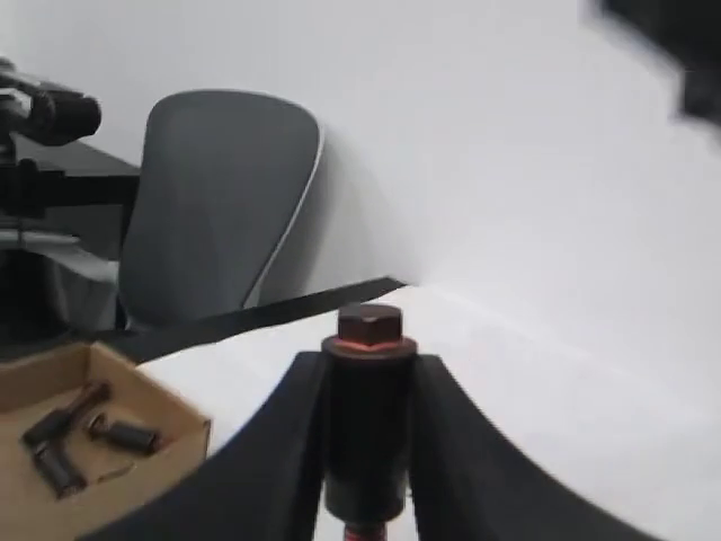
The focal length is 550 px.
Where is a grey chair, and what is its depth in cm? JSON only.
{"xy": [220, 203], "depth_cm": 100.2}
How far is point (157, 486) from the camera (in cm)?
37.8
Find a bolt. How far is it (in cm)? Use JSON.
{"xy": [368, 327], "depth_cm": 11.1}
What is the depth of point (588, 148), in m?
0.695
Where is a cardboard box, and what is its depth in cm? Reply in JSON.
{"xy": [186, 433], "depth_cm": 42.1}
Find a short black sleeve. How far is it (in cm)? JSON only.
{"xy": [363, 452], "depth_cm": 10.7}
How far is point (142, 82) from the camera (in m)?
1.311
